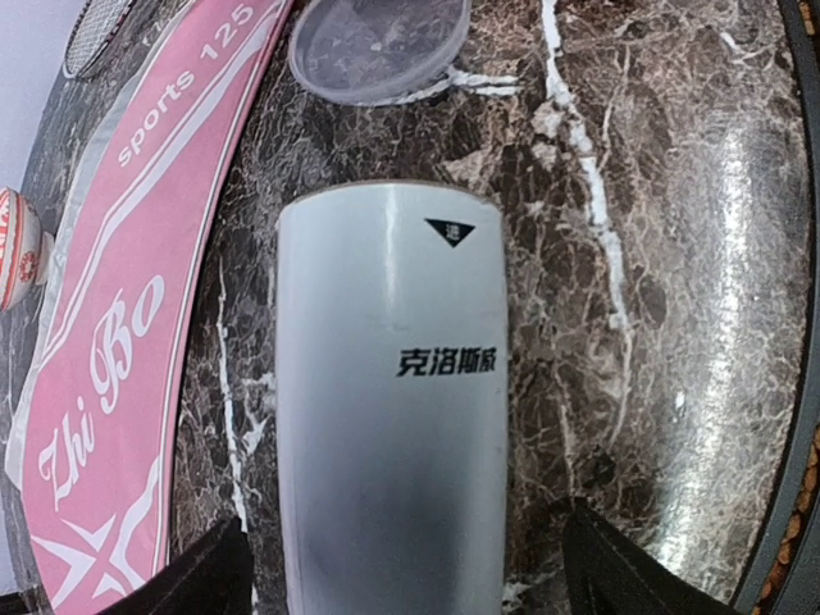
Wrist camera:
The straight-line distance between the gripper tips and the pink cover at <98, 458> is 26.3 centimetres.
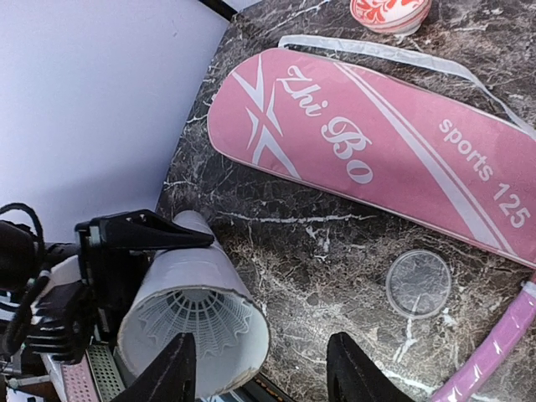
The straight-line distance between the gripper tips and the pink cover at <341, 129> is 30.0 centimetres.
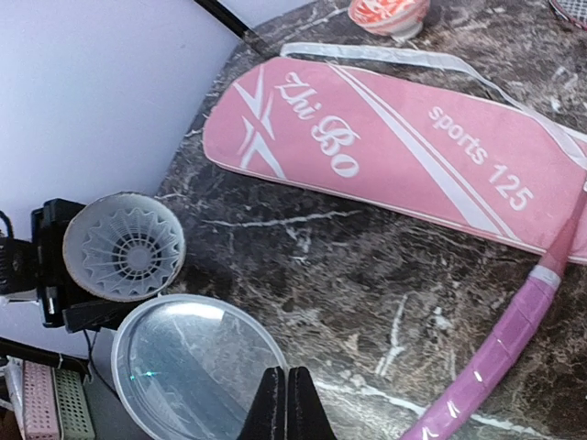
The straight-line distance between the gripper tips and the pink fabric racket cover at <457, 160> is 23.2 centimetres.
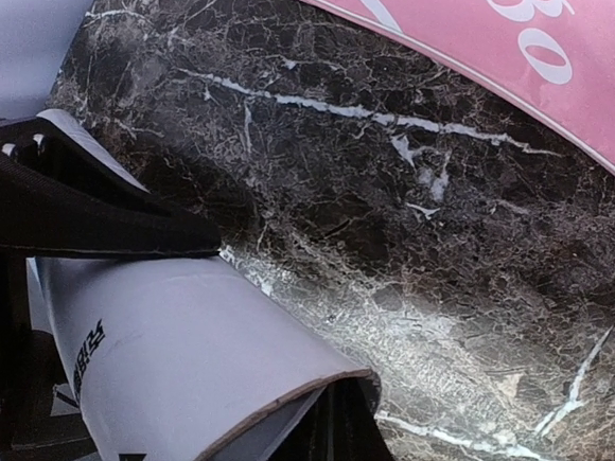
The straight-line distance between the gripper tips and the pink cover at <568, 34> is 20.2 centimetres.
